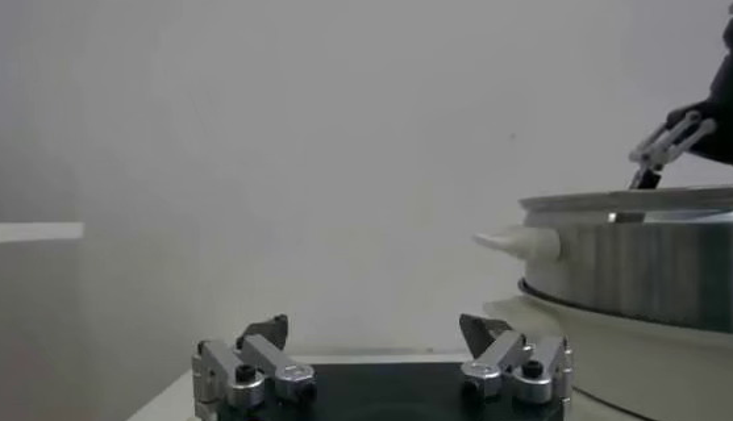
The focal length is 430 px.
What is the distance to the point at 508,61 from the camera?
640 mm

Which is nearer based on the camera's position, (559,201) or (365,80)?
(559,201)

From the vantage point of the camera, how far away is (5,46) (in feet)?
2.23

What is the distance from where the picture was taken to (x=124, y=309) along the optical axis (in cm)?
68.1

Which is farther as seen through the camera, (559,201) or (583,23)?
(583,23)

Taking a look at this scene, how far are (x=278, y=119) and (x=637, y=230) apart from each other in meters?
0.53

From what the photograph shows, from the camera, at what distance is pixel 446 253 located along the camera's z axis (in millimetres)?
652

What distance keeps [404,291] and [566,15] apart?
18.33 inches

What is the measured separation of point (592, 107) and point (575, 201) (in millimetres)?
441

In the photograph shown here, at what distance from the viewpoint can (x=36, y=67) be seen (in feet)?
2.23

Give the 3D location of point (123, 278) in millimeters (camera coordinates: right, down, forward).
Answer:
(-393, 109, 679)

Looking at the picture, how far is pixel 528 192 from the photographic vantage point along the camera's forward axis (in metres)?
0.64

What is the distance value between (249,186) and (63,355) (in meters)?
0.42

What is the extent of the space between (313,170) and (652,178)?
432 mm

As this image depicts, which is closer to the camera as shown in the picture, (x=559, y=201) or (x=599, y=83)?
(x=559, y=201)

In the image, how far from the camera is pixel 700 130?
0.36m

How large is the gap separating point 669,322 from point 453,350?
46.2 cm

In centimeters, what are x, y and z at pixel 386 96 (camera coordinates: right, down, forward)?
(2.9, -16.9, 65.1)

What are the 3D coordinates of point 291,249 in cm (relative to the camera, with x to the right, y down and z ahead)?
(-11.6, 6.0, 66.4)

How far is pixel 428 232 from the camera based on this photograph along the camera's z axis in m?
0.65

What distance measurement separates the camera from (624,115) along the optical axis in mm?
634
